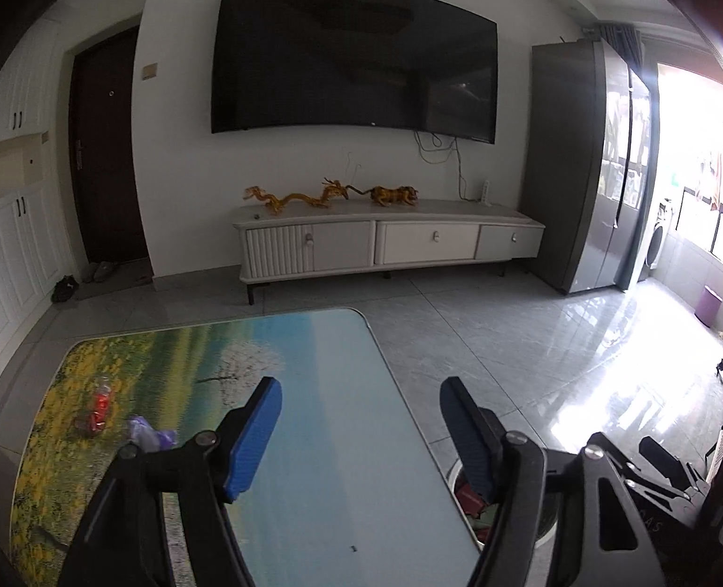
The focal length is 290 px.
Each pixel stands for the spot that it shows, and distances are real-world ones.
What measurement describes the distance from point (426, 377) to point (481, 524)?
579 mm

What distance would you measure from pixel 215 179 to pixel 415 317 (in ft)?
3.903

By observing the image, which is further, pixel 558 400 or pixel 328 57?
pixel 328 57

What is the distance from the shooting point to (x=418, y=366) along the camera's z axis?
40.10 inches

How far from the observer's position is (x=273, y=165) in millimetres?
1282

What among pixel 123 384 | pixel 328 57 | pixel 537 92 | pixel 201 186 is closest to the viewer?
pixel 123 384

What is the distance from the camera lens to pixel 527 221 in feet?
5.142

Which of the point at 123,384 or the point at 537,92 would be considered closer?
the point at 123,384

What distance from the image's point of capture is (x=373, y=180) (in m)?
1.475

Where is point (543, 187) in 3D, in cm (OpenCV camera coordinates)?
(123.0, -72.9, 158.1)

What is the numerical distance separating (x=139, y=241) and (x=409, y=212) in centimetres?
197.8

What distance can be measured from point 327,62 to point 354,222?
2.719ft

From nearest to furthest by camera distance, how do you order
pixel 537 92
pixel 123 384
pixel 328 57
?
pixel 123 384, pixel 328 57, pixel 537 92

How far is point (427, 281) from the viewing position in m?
1.597

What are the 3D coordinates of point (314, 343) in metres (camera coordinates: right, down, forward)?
(-0.067, 0.071, 0.404)

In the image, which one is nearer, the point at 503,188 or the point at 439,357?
the point at 439,357

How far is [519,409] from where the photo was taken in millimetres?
828

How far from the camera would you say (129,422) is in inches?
8.45

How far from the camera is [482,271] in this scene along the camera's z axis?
5.759 feet

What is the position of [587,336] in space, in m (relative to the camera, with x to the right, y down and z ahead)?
(1.220, 0.216, 1.193)

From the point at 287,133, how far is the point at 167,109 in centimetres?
66.9

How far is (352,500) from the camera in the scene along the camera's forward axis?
0.702 feet

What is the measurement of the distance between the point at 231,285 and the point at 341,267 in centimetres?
62.0
